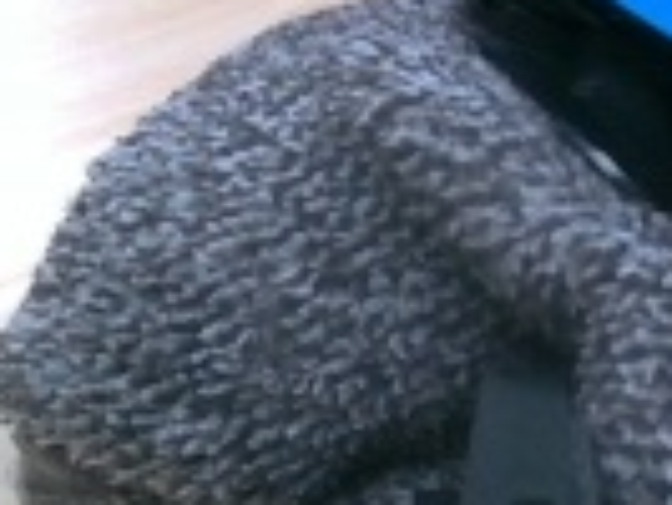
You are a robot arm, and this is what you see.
Camera-wise, the spot at (497,73) or the spot at (174,12), which is closer?
The spot at (497,73) is closer to the camera.
Distance from camera to the spot at (138,229): does it exceed 0.04 meters? Return a boolean.
true
please estimate depth for the spot at (234,275)
I need it in meters.
Somewhere near 0.097 meters.
Give me the range from the camera to the spot at (421,467). I need it in meters.
Its depth is about 0.097 meters.
